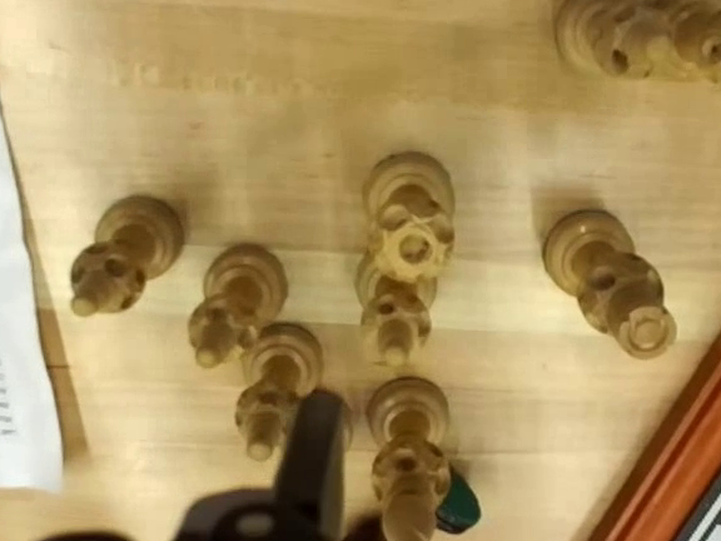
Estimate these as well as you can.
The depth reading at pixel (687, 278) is 313 millimeters.
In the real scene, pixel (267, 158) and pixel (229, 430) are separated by 101 millimeters, point to point.
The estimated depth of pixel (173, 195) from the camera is 315 millimeters.
